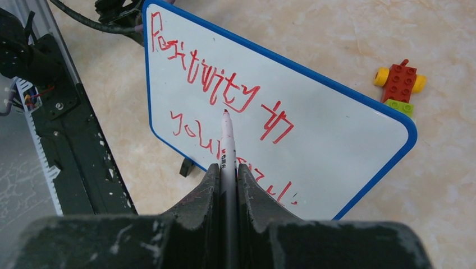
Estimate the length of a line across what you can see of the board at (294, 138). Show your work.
True size ≈ 29.9 cm
Edge pixels: (146, 66), (379, 179)
Size in pixels = √((379 − 146)² + (179 − 66)²) = 259 px
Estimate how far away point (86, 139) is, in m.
0.449
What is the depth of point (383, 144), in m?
0.199
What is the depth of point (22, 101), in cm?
49.8
